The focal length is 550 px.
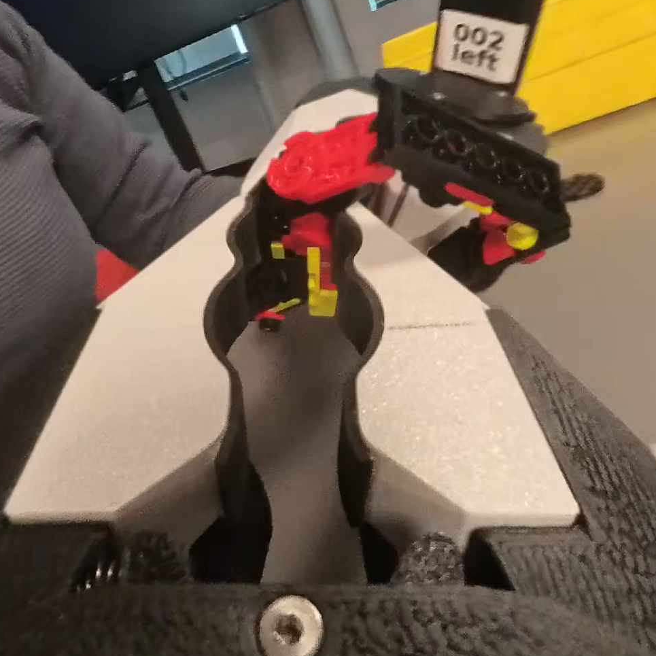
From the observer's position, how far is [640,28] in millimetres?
397

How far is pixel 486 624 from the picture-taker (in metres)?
0.056

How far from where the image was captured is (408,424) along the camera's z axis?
78 millimetres

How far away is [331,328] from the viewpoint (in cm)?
32.5

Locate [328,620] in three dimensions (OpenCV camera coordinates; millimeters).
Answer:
(0, 26, 56)

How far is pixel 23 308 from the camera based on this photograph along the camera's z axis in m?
0.314

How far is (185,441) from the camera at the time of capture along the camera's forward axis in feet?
0.244

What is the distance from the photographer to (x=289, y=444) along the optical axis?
0.839 feet

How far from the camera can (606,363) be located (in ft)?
0.749

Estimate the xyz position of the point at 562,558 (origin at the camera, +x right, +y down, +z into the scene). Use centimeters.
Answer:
(2.5, 2.4, 6.6)

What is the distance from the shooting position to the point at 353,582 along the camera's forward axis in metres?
0.190
